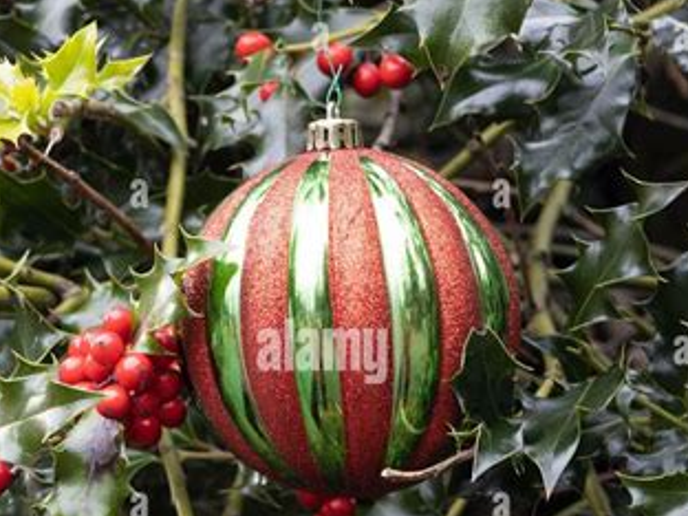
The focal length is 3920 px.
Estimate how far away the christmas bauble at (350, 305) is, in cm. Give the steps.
Endpoints: (441, 176), (244, 466)
Actual span ≈ 7.9 cm
Span in pixels = √((441 − 244)² + (466 − 176)²) = 351 px
Depth = focal length × actual span / span in pixels = 3920 × 7.9 / 351 = 88.2 cm
